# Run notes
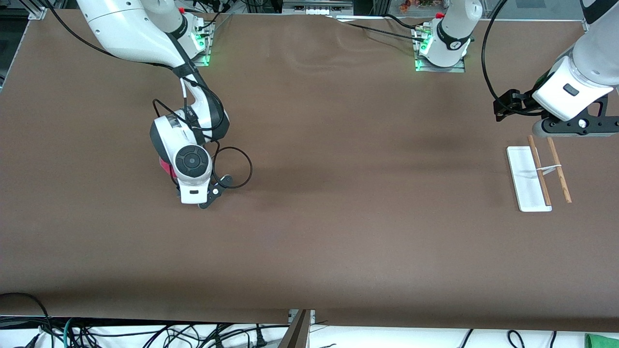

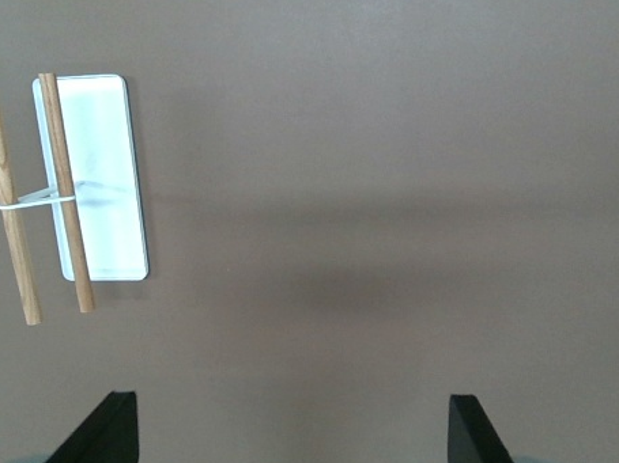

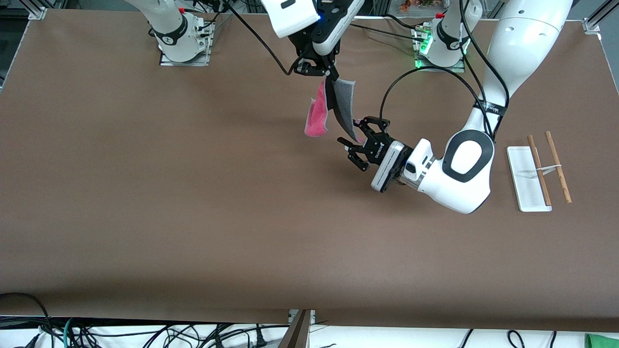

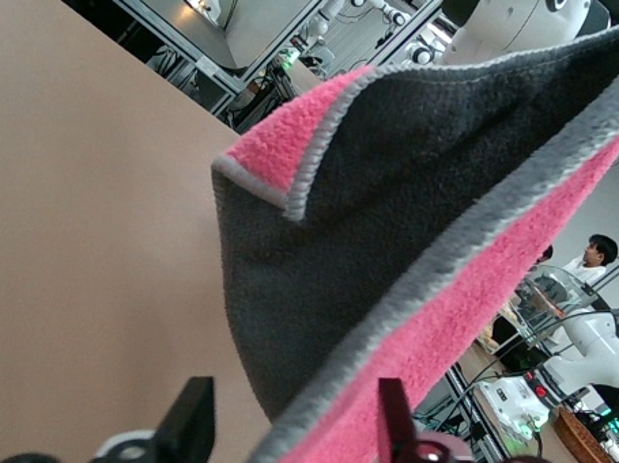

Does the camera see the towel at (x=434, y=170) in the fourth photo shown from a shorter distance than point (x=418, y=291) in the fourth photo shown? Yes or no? No
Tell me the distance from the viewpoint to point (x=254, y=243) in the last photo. 8.0 in
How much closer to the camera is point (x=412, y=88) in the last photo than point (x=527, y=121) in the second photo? 14.4 in
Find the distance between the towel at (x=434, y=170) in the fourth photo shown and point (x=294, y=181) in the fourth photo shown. 2.0 in
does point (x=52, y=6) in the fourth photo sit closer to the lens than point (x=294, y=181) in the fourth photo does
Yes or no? No
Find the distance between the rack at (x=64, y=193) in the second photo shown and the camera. 20.5 in
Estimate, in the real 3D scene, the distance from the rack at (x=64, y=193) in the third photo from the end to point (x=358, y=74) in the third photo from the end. 12.6 in
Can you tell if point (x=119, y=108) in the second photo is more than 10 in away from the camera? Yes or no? Yes
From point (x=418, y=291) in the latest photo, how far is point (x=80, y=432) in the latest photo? 17.6 in
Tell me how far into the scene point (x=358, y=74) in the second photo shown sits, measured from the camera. 21.8 in
